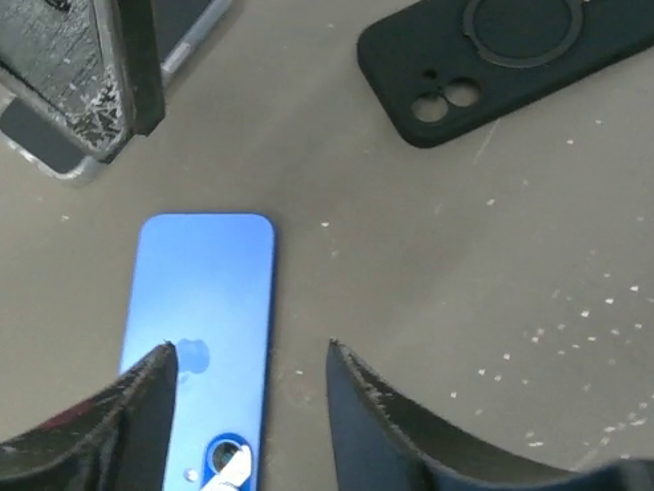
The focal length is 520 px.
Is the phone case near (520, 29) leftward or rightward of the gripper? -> Right
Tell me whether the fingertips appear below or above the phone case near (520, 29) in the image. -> Below
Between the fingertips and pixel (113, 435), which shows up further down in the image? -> Pixel (113, 435)
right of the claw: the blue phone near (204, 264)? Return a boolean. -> False
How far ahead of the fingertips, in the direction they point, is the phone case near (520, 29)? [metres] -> Approximately 0.177 m
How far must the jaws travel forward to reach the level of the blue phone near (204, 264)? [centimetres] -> Approximately 9.2 cm
